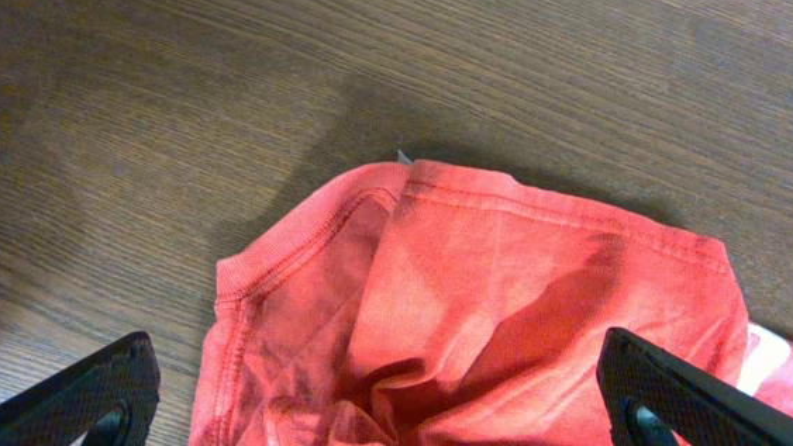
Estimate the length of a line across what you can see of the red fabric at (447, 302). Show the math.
Actual size ≈ 24.1 cm
Edges: (217, 303), (741, 301)
Size in pixels = √((741 - 217)² + (303 - 301)²) = 524 px
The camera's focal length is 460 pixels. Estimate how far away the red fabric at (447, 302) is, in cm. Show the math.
Distance = focal length × actual size / size in pixels = 460 × 24.1 / 524 = 21.2 cm
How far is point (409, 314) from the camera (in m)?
0.195
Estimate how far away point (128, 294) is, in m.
0.209
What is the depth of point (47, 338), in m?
0.202
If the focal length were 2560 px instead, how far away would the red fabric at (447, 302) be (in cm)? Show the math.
Distance = focal length × actual size / size in pixels = 2560 × 24.1 / 524 = 117.7 cm
